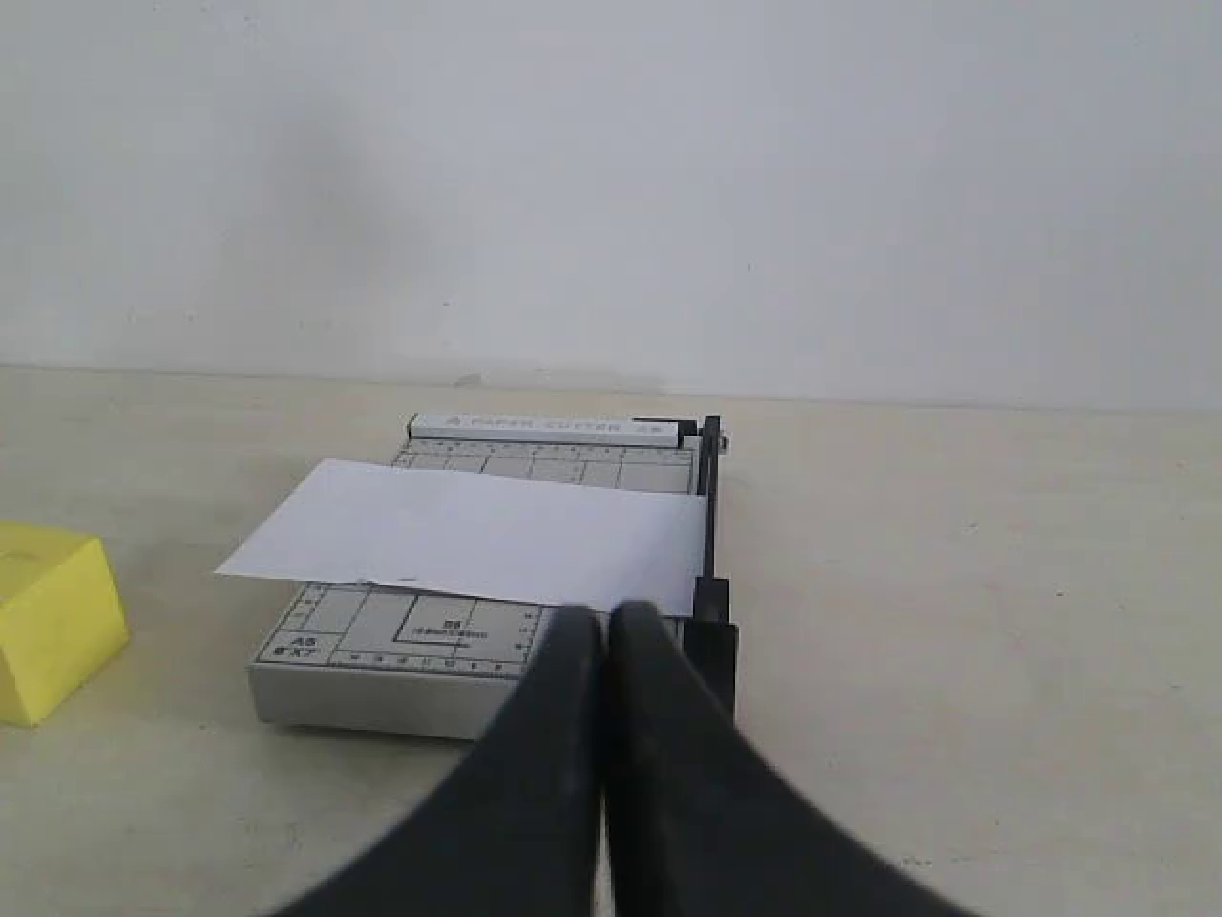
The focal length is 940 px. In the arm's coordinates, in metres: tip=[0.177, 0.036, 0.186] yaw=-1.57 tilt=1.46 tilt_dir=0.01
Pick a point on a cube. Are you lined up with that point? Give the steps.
Cube: pixel (62, 612)
Going straight down, the gripper lands: below the image
Error right in the image ~ -0.245 m
Error up in the image ~ 0.246 m
Image right, in the arm's axes = (cos(yaw), sin(yaw)) = (cos(-1.57), sin(-1.57)) = (0.001, -1.000)
Image up, in the arm's axes = (-sin(yaw), cos(yaw)) = (1.000, 0.001)
Move = error right * image right + error up * image up = -0.245 * (0.001, -1.000) + 0.246 * (1.000, 0.001) = (0.246, 0.245) m
New position = tip + move = (0.177, 0.036) + (0.246, 0.245) = (0.423, 0.281) m
Length of the move = sqrt(0.246**2 + 0.245**2) = 0.347 m
Lined up (within 0.02 m)? 0.347 >= 0.02, so no
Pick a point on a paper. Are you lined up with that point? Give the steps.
Paper: pixel (541, 543)
Going straight down, the gripper lands: below the image
Error right in the image ~ -0.036 m
Error up in the image ~ 0.295 m
Image right, in the arm's axes = (cos(yaw), sin(yaw)) = (cos(-1.57), sin(-1.57)) = (0.001, -1.000)
Image up, in the arm's axes = (-sin(yaw), cos(yaw)) = (1.000, 0.001)
Move = error right * image right + error up * image up = -0.036 * (0.001, -1.000) + 0.295 * (1.000, 0.001) = (0.295, 0.036) m
New position = tip + move = (0.177, 0.036) + (0.295, 0.036) = (0.472, 0.072) m
Length of the move = sqrt(0.295**2 + 0.036**2) = 0.297 m
Lined up (within 0.02 m)? 0.297 >= 0.02, so no
